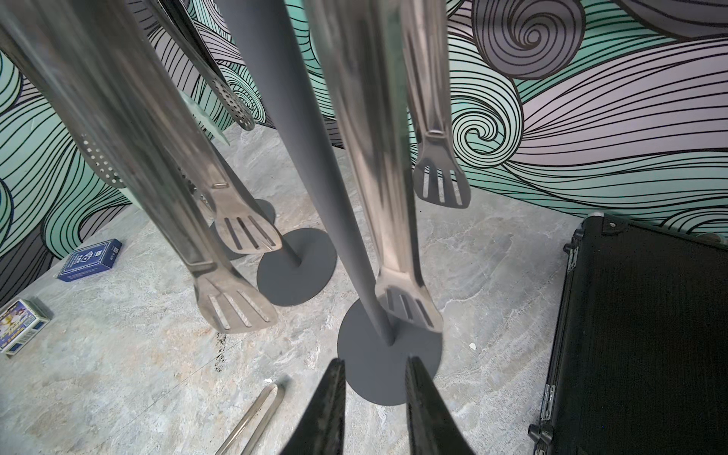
What's the distance between the point at (x=618, y=213) and the point at (x=567, y=378), in cm?
=> about 27.7 centimeters
Looking at this photo, would you say the card box seen at (x=91, y=260) is nearer to the camera than the point at (x=593, y=89)?
=> no
What's the camera-distance offset of the point at (x=458, y=109) beyond the point at (x=311, y=376), in cm?
=> about 8.4 centimeters
